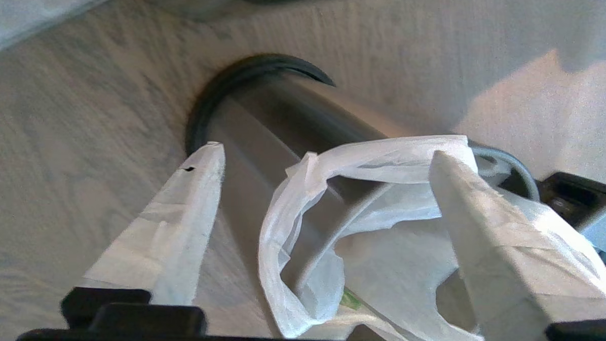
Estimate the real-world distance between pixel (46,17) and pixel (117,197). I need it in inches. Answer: 8.2
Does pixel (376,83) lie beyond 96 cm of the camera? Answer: nope
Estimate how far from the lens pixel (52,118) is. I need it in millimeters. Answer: 355
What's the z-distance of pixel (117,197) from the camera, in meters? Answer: 0.413
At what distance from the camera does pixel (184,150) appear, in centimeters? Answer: 42.6
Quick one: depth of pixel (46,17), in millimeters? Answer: 323
